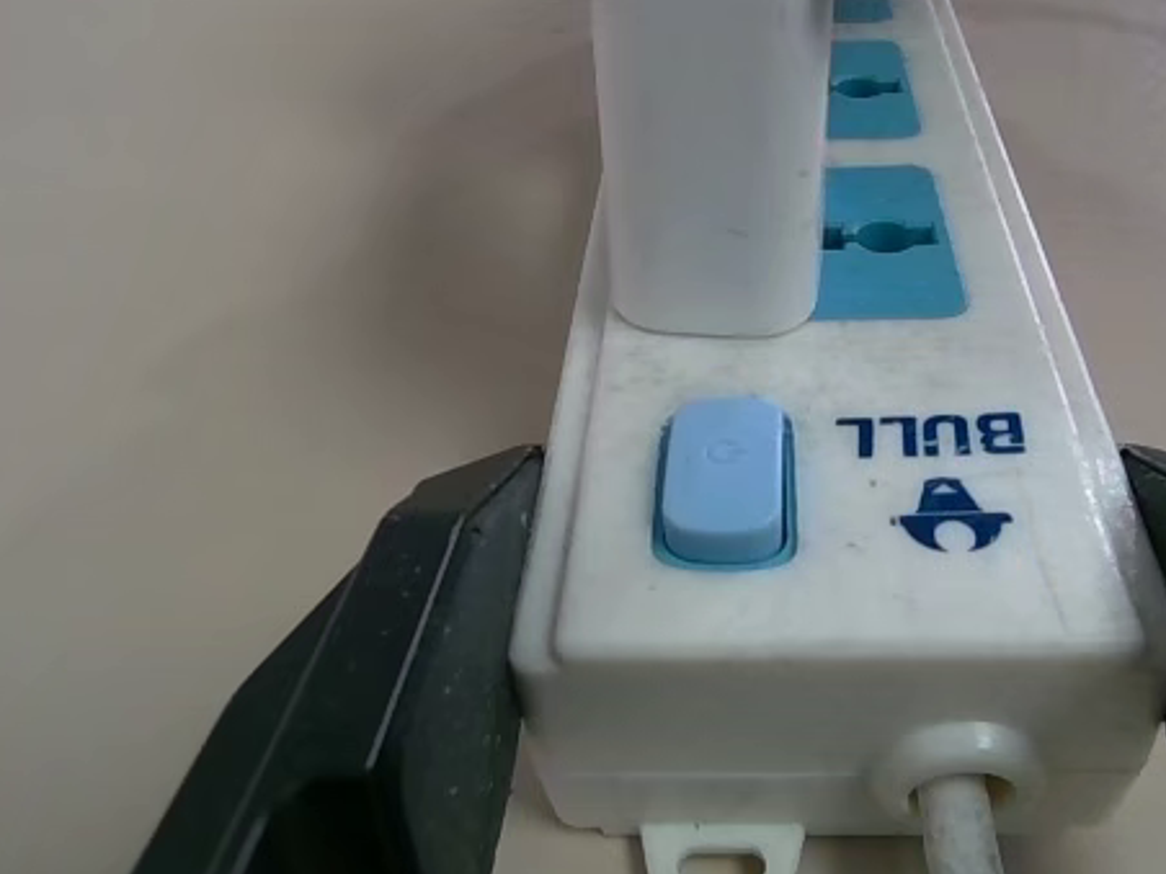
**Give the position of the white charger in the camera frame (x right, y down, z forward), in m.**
(-0.002, -0.031, 0.090)

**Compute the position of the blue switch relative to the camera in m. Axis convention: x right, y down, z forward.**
(0.000, 0.007, 0.093)

